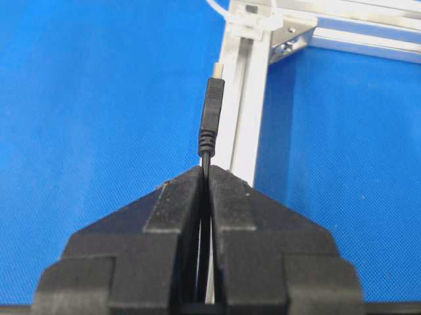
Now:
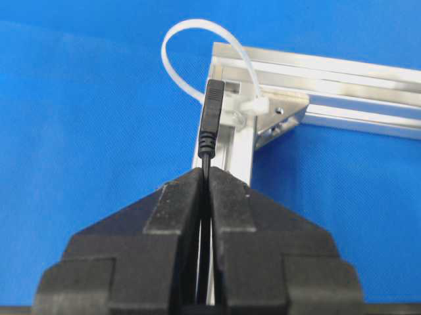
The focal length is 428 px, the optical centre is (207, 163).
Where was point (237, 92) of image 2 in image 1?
[255, 12]
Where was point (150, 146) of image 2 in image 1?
[179, 62]
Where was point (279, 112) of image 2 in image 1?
[291, 31]
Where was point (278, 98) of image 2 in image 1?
[291, 20]
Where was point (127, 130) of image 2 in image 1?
[158, 49]
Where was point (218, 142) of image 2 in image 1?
[238, 53]
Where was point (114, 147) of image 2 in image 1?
[148, 63]
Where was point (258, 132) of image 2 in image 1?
[272, 46]
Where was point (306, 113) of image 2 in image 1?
[314, 35]
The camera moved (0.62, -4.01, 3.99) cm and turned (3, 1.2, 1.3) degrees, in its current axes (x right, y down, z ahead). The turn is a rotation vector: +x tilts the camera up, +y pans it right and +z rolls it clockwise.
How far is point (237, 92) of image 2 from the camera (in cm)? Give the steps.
Same point in image 1: (255, 12)
Lens distortion: small
With the camera's turn undone = (255, 12) rotated by (-3, -1.2, -1.3) degrees = (242, 36)
Parallax in y = 36 - 92 = -56 px
Pixels from centre = 36 - 163 = -127 px
Depth = (focal length * move down - pixels from centre * move ahead) / parallax = (428 * (-4.01) - (-127) * 3.99) / (-56) = (-1716.28 - (-506.73)) / (-56) = -1209.55 / (-56) = 21.6 cm
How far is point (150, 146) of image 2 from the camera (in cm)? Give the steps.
Same point in image 1: (179, 62)
Lens distortion: small
With the camera's turn undone = (179, 62) rotated by (-3, -1.2, -1.3) degrees = (168, 86)
Parallax in y = 86 - 146 = -60 px
Pixels from centre = 86 - 163 = -77 px
Depth = (focal length * move down - pixels from centre * move ahead) / parallax = (428 * (-4.01) - (-77) * 3.99) / (-60) = (-1716.28 - (-307.23)) / (-60) = -1409.05 / (-60) = 23.5 cm
